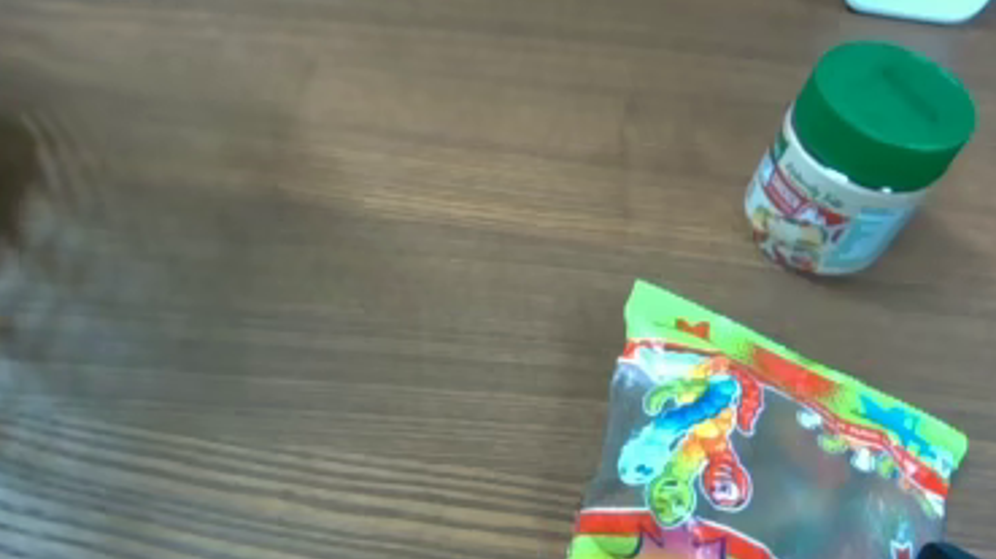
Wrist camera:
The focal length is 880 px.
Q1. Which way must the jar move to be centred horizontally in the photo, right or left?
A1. left

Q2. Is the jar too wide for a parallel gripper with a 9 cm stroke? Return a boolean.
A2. false

